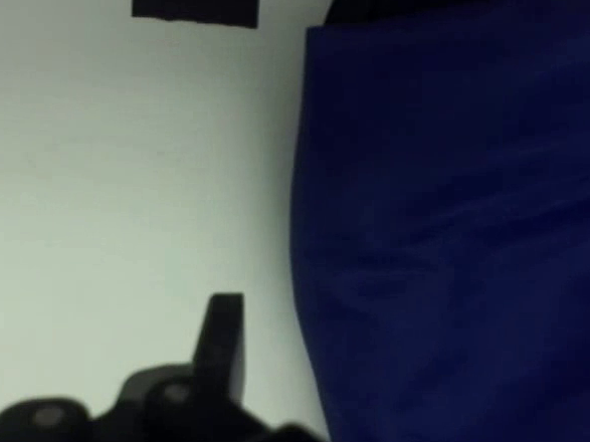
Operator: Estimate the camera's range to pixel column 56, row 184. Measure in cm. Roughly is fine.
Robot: 30
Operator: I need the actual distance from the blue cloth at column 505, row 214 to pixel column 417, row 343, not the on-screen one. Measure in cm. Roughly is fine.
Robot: 6
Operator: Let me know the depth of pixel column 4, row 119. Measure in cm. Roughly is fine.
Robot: 29
